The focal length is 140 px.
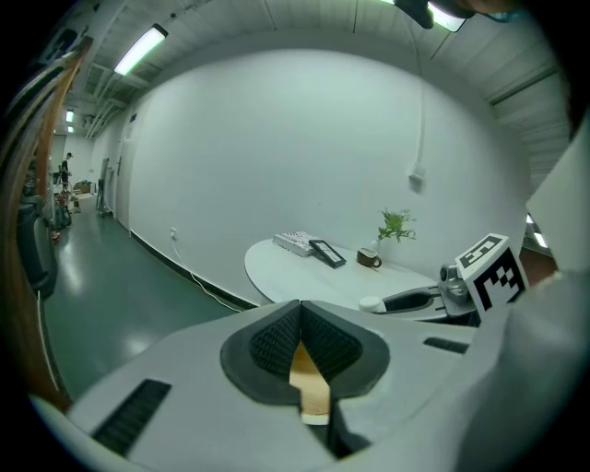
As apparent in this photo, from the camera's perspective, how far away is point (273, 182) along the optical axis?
815 mm

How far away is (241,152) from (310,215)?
622 mm

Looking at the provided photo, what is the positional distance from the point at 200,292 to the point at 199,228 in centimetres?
58.9

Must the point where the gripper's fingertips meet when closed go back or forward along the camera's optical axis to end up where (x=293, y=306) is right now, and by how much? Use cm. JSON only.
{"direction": "back", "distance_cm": 2.0}

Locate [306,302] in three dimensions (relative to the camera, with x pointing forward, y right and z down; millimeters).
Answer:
(95, 7, 50)

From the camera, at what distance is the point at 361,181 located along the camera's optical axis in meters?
0.728

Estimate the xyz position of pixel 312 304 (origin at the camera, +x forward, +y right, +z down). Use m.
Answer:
(0.091, 0.011, 0.050)

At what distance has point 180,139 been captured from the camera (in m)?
0.870

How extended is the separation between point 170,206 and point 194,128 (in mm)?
722

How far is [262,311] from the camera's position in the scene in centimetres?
8.0

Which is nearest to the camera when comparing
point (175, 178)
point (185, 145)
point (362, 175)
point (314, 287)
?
point (314, 287)

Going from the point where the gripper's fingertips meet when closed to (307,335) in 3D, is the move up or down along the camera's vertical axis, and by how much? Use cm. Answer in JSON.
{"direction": "down", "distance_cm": 2.0}

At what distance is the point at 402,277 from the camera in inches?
22.67

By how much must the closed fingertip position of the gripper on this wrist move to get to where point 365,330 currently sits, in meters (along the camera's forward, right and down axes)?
(-0.055, 0.024, -0.007)

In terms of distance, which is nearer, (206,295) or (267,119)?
(267,119)

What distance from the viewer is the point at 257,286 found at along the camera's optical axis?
0.305 m

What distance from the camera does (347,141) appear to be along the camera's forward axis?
27.38 inches

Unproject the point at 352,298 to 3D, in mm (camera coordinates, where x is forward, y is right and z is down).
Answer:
(349, 153, 177)

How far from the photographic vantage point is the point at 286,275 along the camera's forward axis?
385 millimetres

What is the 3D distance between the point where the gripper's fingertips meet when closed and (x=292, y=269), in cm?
32.1

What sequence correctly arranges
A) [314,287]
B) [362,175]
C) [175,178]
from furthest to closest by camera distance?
[175,178] > [362,175] > [314,287]

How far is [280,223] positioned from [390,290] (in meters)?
0.673

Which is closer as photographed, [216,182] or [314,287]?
[314,287]

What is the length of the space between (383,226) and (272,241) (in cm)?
55.5

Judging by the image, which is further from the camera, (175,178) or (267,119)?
(175,178)

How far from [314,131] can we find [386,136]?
43.6cm

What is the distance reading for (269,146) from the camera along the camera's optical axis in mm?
774
